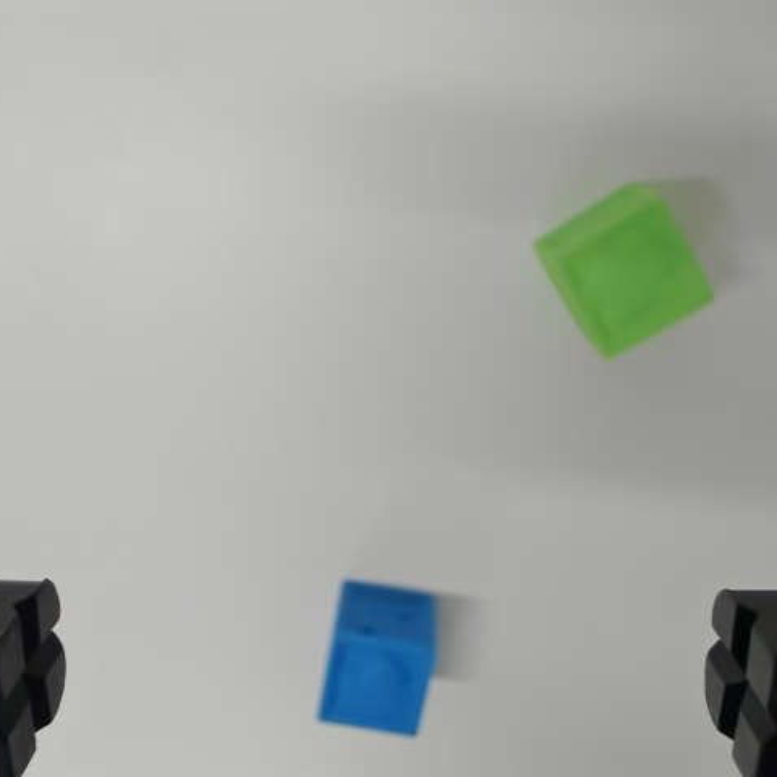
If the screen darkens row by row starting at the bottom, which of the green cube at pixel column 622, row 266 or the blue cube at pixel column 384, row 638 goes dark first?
the blue cube
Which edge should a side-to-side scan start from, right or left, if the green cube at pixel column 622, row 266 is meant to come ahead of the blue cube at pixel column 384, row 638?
right
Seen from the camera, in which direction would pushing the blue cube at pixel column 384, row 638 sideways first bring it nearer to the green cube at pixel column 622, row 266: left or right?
right
